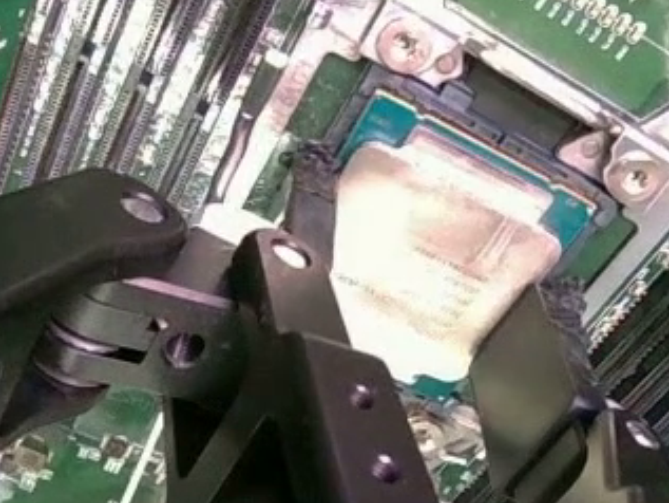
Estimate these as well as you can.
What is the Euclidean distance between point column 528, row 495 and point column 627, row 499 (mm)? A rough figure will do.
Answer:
24 mm
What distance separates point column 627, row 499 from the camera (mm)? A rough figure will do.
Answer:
96 mm
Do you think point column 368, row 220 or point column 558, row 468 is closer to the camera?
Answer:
Point column 558, row 468
